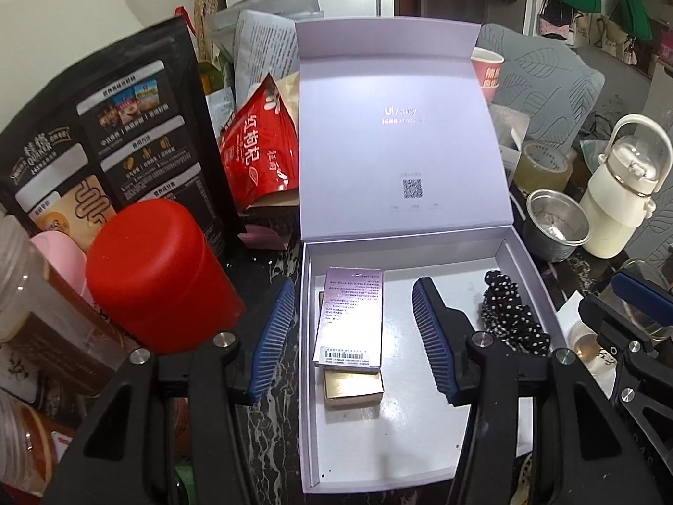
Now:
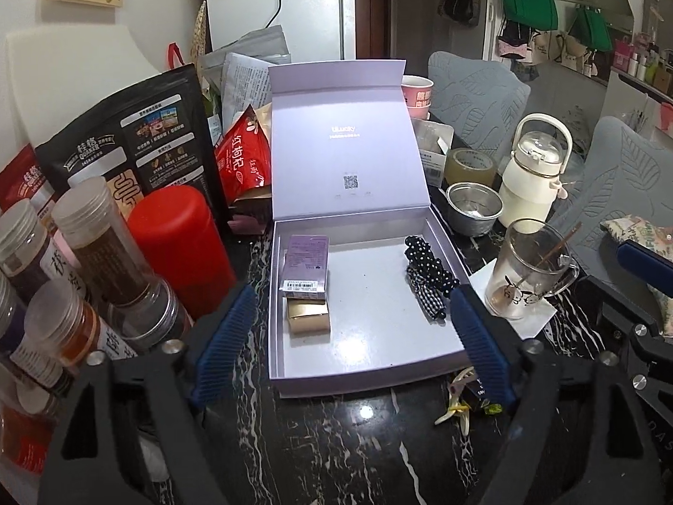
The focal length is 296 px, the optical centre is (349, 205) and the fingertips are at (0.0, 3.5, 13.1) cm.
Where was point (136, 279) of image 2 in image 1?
[95, 370]
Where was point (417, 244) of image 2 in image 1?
[502, 285]
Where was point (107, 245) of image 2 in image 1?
[35, 340]
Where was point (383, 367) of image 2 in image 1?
[451, 465]
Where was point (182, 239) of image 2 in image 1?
[163, 292]
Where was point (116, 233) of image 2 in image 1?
[44, 319]
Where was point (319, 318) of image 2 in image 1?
[369, 397]
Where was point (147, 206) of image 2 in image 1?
[112, 238]
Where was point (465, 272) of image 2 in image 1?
[559, 326]
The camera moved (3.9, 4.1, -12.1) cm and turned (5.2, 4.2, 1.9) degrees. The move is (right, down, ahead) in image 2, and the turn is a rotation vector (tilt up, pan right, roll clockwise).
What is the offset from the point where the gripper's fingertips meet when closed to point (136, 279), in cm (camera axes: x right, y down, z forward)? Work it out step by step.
Same point in image 1: (95, 370)
Lens distortion: too large to triangulate
Depth by eye ≈ 19.8 cm
Right of the camera ≈ -18.2 cm
Down from the camera ≈ 6.3 cm
From the fingertips = (right, down, depth) - fingertips = (-18.2, 6.3, 19.8) - (0.0, 3.5, 13.1) = (-18.2, 2.8, 6.7) cm
Between the fingers? no
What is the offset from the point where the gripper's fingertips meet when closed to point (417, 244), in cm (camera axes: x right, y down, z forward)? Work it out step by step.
Same point in image 1: (502, 285)
Lens distortion: too large to triangulate
Depth by eye ≈ 35.5 cm
Right of the camera = (x - centre x) * depth / focal length = (417 - 349) * 35.5 / 296 = 8.2 cm
Down from the camera = (y - centre y) * depth / focal length = (244 - 205) * 35.5 / 296 = 4.7 cm
From the fingertips = (right, down, depth) - fingertips = (8.2, 4.7, 35.5) - (0.0, 3.5, 13.1) = (8.2, 1.2, 22.4) cm
Between the fingers? no
